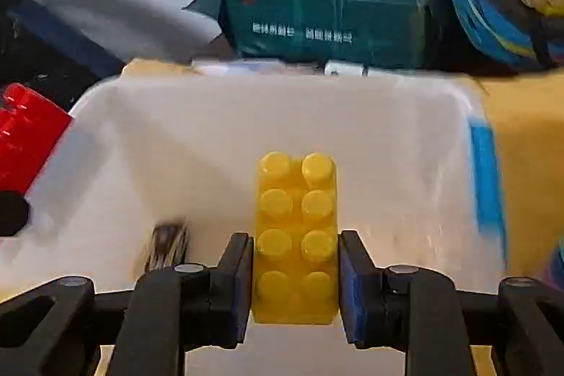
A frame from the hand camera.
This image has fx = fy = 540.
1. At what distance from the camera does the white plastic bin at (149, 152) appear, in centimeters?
38.4 cm.
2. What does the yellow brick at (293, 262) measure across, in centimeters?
1.9 cm.
